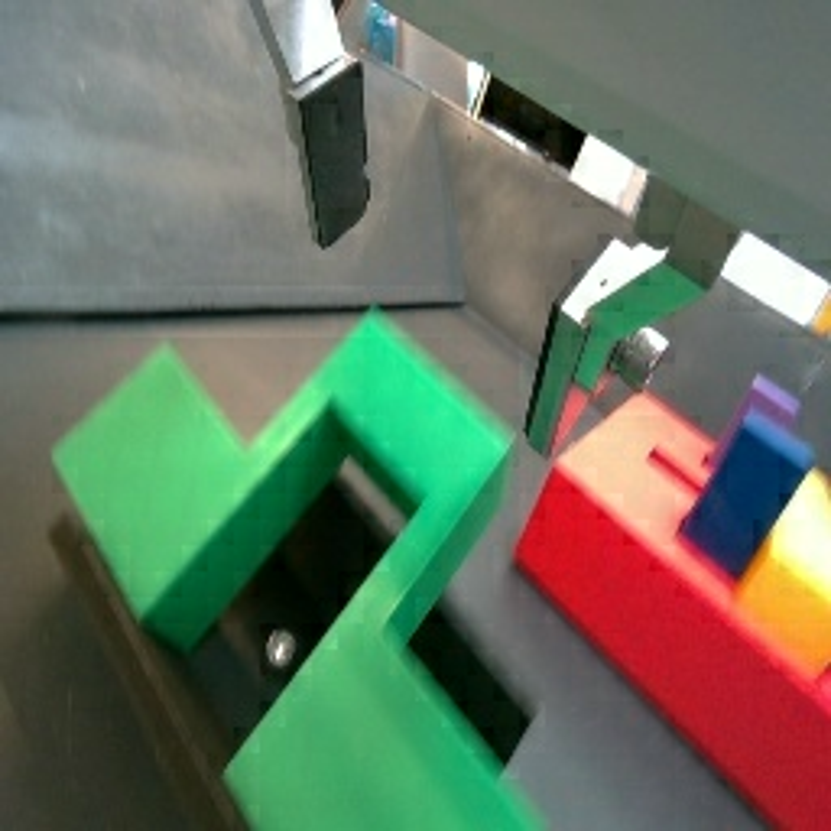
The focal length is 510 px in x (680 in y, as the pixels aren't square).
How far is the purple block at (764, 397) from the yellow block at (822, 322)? 0.213 m
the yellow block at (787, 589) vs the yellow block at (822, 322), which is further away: The yellow block at (822, 322)
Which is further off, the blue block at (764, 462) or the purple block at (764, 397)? The purple block
